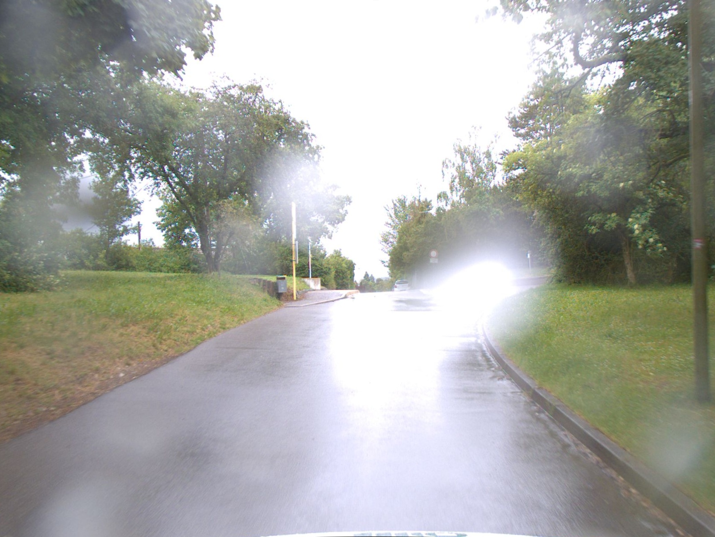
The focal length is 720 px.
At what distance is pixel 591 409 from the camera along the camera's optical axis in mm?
6708

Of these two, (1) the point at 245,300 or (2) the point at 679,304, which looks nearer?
(2) the point at 679,304

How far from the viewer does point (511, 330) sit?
12.8m

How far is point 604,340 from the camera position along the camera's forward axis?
9.79 metres

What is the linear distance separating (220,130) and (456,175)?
28.8 metres

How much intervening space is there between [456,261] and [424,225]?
3.84 metres

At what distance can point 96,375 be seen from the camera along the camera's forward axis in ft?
29.9

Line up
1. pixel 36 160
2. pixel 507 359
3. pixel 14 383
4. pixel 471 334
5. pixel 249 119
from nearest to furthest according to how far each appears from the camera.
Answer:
1. pixel 14 383
2. pixel 507 359
3. pixel 471 334
4. pixel 36 160
5. pixel 249 119

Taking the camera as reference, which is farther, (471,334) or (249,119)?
(249,119)

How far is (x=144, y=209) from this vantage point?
4449 cm

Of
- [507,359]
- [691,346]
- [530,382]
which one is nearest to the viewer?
[530,382]

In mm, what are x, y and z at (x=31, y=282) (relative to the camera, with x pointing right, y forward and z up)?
(-8017, 17939, -316)

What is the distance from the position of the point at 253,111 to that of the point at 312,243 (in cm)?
2020

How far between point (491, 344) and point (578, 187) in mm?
13526

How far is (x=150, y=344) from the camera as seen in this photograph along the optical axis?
11.3 meters

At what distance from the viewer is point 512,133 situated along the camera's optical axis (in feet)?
163

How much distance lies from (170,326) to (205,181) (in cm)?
1394

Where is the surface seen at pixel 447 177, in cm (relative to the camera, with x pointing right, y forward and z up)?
(656, 5214, 628)

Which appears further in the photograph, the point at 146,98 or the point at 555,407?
the point at 146,98

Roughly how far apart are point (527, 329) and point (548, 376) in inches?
154

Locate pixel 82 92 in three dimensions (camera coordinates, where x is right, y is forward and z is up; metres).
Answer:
(-7.36, 19.42, 4.47)

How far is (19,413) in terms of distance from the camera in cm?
693

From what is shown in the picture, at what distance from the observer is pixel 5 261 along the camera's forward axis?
17413 mm
